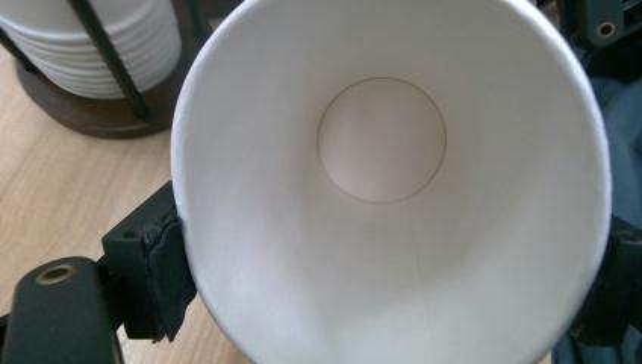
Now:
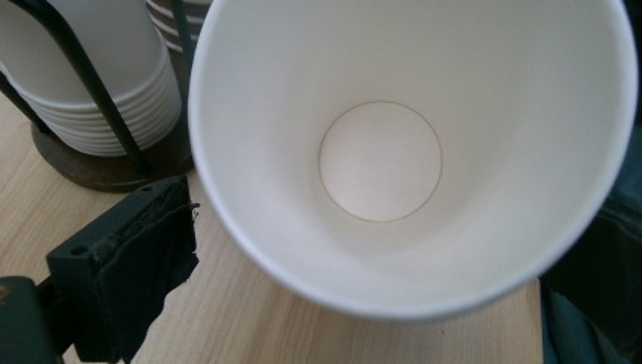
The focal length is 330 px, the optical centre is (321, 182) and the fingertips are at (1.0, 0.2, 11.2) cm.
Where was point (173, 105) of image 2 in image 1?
[173, 42]
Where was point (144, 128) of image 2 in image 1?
[142, 66]
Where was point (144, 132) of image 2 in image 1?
[142, 72]
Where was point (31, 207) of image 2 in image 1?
[23, 153]
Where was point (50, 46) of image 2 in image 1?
out of view
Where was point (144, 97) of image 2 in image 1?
[141, 30]
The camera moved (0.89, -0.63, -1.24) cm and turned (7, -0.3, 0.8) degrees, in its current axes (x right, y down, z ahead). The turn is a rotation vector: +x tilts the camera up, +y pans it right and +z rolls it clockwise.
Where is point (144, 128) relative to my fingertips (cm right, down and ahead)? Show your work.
In image 1: (142, 66)
Lens distortion: small
Without the rotation = (142, 66) rotated by (-7, 0.3, -0.8) degrees = (149, 112)
Shift in y = 112 - 128 = -16 px
Pixels from centre = 112 - 182 = -70 px
Depth = (focal length * move down - pixels from centre * move ahead) / shift = (330 * (-0.63) - (-70) * (-1.24)) / (-16) = (-207.9 - 86.8) / (-16) = -294.7 / (-16) = 18.4 cm
Right of the camera = (x - centre x) * depth / focal length = (144 - 321) * 18.4 / 330 = -9.9 cm
Down from the camera = (y - centre y) * depth / focal length = (128 - 182) * 18.4 / 330 = -3.0 cm
Offset = (right, down, depth) - fingertips = (-9.9, -3.0, 18.4) - (1.0, 0.2, 11.2) = (-10.9, -3.2, 7.2) cm
If I closed now, would that point be between the fingertips? no
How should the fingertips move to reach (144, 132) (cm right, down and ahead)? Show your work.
In image 1: (142, 72)
Lens distortion: small, but the point shifts too little to triangulate reliably
Depth by eye: about 18.9 cm
Right of the camera = (x - centre x) * depth / focal length = (144 - 321) * 18.9 / 330 = -10.1 cm
Down from the camera = (y - centre y) * depth / focal length = (132 - 182) * 18.9 / 330 = -2.9 cm
Offset = (right, down, depth) - fingertips = (-10.1, -2.9, 18.9) - (1.0, 0.2, 11.2) = (-11.1, -3.1, 7.7) cm
If I closed now, would that point be between the fingertips? no
